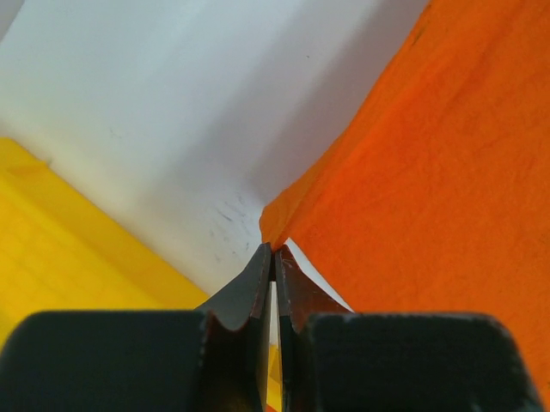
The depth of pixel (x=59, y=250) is 316mm.
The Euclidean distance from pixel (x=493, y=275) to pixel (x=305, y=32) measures 218mm.
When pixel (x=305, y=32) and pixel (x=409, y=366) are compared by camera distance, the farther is pixel (x=305, y=32).
